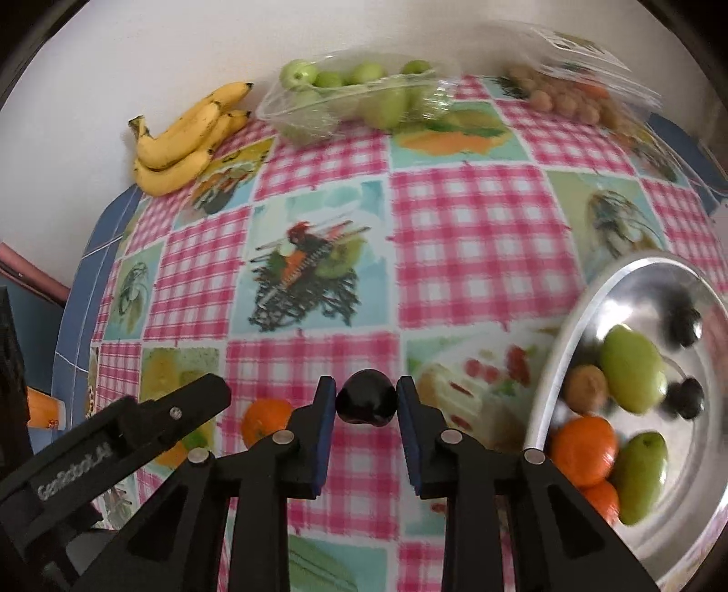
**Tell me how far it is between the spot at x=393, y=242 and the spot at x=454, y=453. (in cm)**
Approximately 13.5 centimetres

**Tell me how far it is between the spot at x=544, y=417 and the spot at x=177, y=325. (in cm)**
Approximately 26.1 centimetres

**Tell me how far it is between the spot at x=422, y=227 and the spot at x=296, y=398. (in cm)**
Approximately 13.1 centimetres

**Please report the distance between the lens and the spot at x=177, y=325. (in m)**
Approximately 0.202 metres

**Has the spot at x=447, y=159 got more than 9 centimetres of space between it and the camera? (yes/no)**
Yes

